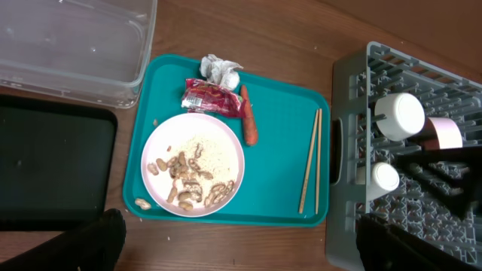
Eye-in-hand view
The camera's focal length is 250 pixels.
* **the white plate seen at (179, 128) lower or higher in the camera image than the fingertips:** Higher
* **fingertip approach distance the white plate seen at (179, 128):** 34 cm
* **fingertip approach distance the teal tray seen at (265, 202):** 32 cm
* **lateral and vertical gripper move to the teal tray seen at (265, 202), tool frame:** 5 cm to the right, 27 cm down
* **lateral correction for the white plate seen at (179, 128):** Left
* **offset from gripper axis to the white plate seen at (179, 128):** 12 cm to the left, 11 cm down
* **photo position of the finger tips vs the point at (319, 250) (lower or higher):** Higher
